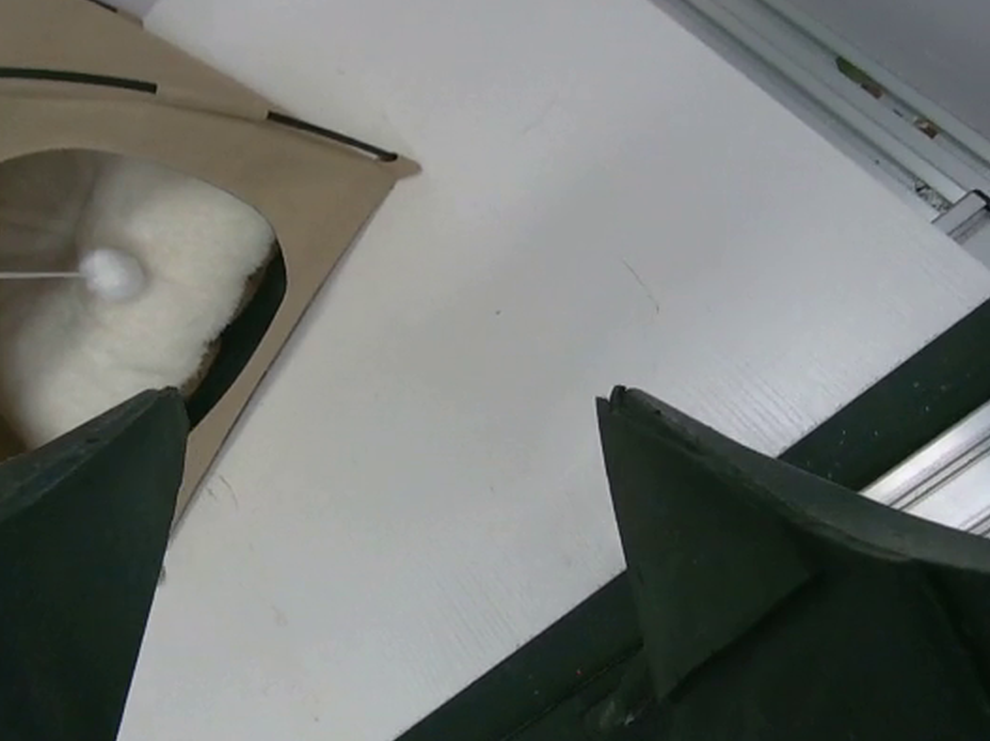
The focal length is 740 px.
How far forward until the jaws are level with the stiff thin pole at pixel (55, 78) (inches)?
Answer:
10.8 in
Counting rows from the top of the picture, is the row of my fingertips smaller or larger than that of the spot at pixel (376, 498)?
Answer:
Smaller
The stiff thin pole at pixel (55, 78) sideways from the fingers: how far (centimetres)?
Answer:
Left: 18.6 cm
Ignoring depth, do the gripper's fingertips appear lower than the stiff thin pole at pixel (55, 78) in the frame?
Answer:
Yes
